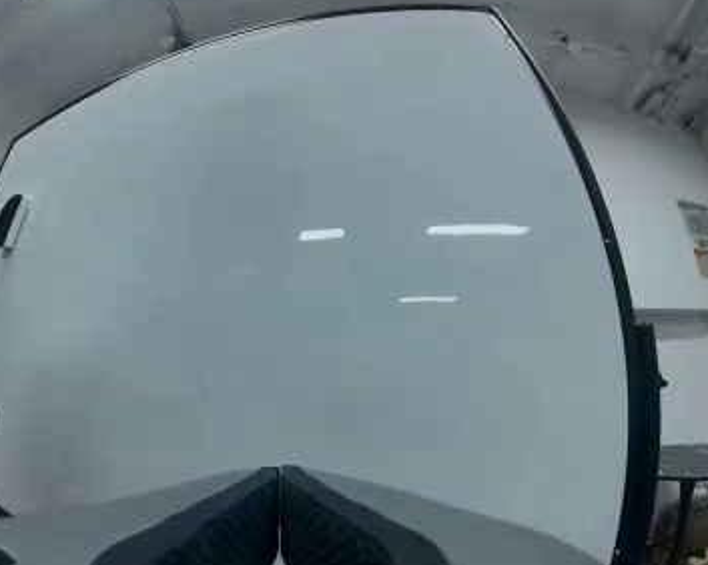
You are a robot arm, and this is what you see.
Operator: Find the distance between the spot at pixel (x=211, y=141) and the camera.
(A) 39.7 centimeters (B) 18.4 centimeters
Robot: A
Operator: The spot at pixel (x=536, y=233) — depth?
(A) 19.8 centimeters (B) 32.6 centimeters
Robot: B
Operator: If I'm looking through this camera, how far away is the whiteboard at pixel (x=297, y=253)?
(A) 33.1 centimeters (B) 17.8 centimeters (C) 61.6 centimeters (D) 114.5 centimeters
Robot: A
Operator: Looking at this photo, what's the depth of the spot at pixel (x=213, y=183)?
(A) 36.9 centimeters (B) 15.9 centimeters (C) 10.4 centimeters (D) 24.2 centimeters
Robot: A
Operator: Estimate depth: the spot at pixel (x=163, y=335).
(A) 29.9 centimeters (B) 59.0 centimeters (C) 15.1 centimeters (D) 7.7 centimeters
Robot: A
Operator: Which sits further from the lens, the spot at pixel (x=65, y=113) or the spot at pixel (x=35, y=425)?
(A) the spot at pixel (x=65, y=113) (B) the spot at pixel (x=35, y=425)
Robot: A
Operator: What's the z-distance of the spot at pixel (x=15, y=429) from the camera?
(A) 34.5 centimeters (B) 23.8 centimeters
Robot: B
